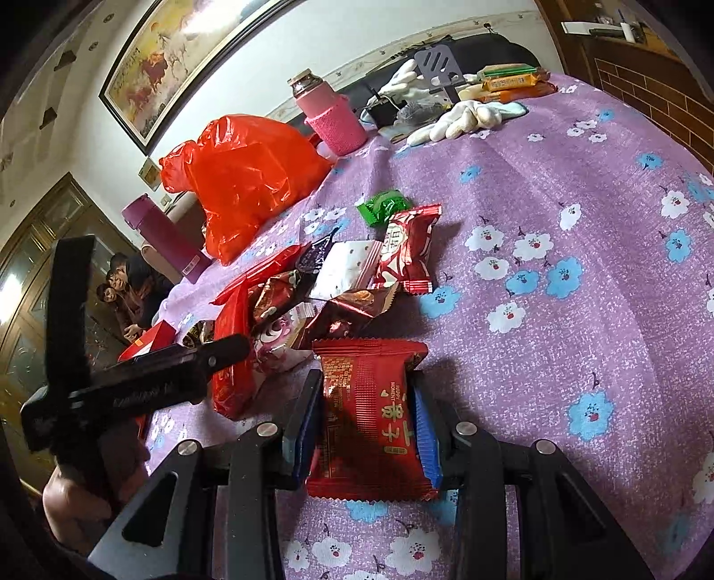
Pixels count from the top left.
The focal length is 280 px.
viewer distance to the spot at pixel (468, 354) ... 0.13 m
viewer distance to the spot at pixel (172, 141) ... 1.52 m
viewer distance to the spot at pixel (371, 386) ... 0.10 m
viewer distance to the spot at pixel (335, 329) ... 0.16 m
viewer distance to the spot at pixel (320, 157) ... 0.38 m
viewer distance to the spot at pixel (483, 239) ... 0.16 m
